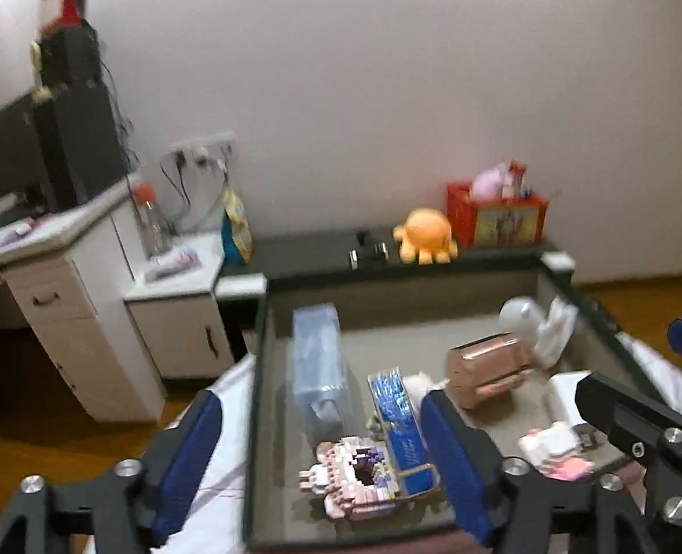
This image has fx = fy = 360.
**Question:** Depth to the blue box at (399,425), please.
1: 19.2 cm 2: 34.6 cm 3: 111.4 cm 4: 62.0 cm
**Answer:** 1: 19.2 cm

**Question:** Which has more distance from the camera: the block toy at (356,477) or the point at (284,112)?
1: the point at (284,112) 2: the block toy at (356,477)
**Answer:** 1: the point at (284,112)

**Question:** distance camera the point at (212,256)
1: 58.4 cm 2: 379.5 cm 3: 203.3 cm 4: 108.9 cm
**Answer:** 4: 108.9 cm

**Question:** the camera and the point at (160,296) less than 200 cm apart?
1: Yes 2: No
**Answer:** 1: Yes

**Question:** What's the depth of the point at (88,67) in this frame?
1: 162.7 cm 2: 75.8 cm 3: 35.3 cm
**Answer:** 2: 75.8 cm

